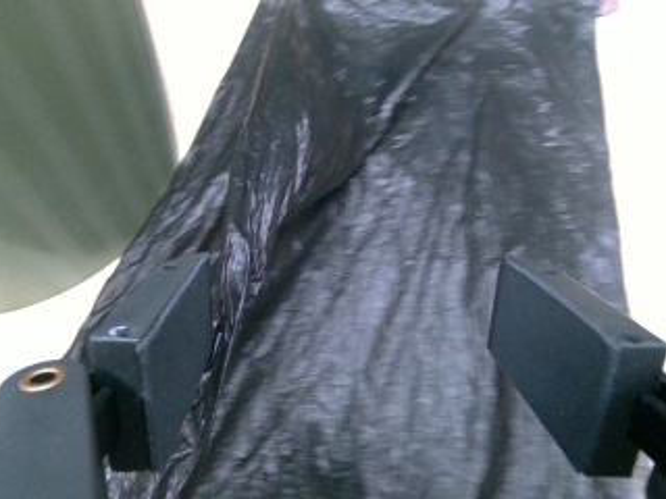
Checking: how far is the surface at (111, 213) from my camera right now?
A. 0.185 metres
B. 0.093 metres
A
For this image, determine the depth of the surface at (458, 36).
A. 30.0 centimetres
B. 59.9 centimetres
A
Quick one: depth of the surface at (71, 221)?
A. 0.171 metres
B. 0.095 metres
A
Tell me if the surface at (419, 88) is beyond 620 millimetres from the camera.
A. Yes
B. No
B
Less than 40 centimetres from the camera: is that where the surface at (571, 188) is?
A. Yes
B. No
A
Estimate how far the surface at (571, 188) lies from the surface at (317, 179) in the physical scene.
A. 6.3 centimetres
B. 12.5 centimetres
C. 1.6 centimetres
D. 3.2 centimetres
B
